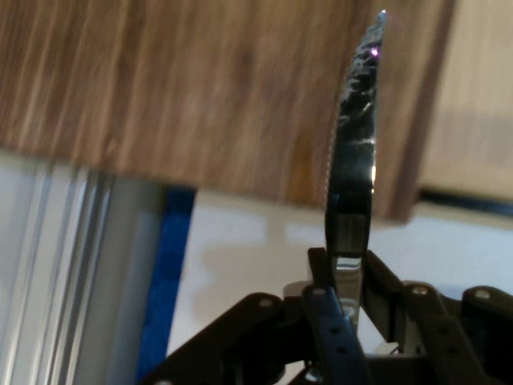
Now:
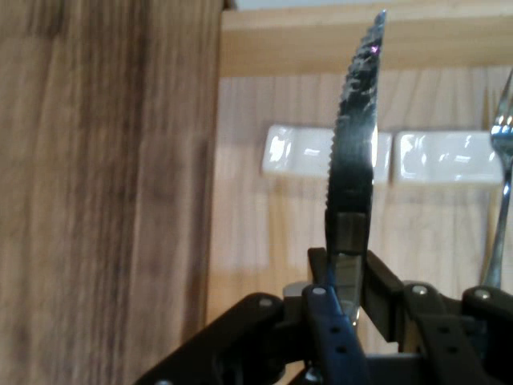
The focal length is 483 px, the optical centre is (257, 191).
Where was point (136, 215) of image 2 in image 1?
out of view
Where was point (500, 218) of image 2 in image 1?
out of view
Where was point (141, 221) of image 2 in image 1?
out of view
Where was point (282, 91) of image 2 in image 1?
out of view
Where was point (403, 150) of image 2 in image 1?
out of view
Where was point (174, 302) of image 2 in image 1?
[413, 37]
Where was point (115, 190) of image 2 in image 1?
out of view
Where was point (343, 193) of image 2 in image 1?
moved
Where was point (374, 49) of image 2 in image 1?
moved
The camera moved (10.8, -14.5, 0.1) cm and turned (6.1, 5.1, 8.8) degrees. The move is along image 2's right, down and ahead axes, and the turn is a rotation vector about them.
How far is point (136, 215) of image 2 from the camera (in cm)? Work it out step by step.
Same point in image 1: out of view, so can't triangulate
Depth by eye ≈ 32.7 cm
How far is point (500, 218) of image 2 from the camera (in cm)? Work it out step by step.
Same point in image 1: out of view, so can't triangulate
Depth by eye ≈ 39.0 cm
